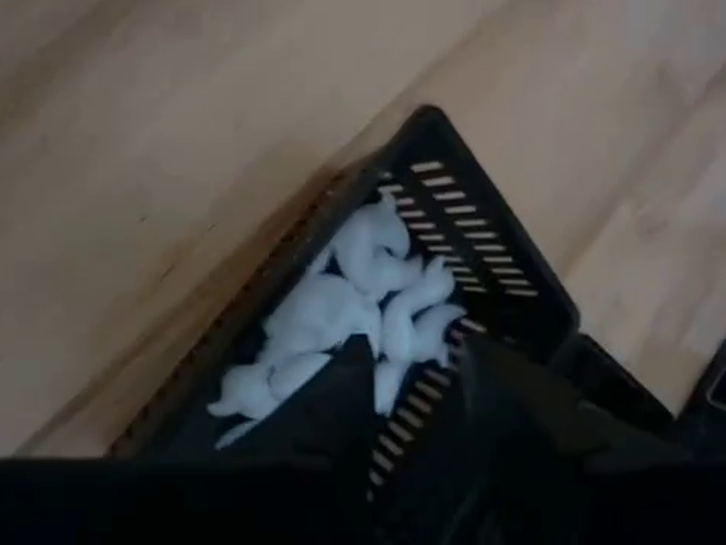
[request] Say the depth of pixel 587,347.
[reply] Its depth is about 0.203 meters.
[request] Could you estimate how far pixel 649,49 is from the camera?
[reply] That's 0.276 meters.
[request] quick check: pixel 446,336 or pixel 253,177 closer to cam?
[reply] Pixel 253,177, by the look of it.
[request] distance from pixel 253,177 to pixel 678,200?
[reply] approx 0.290 meters
